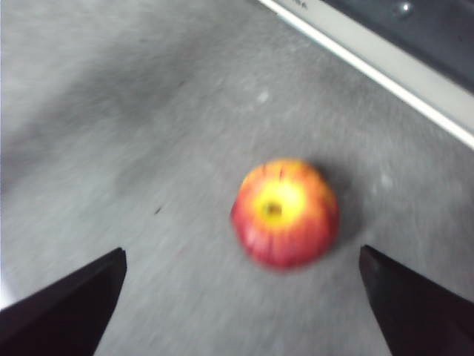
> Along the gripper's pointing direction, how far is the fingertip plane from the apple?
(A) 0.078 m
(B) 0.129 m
(A) 0.078 m
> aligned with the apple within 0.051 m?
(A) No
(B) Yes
(B) Yes
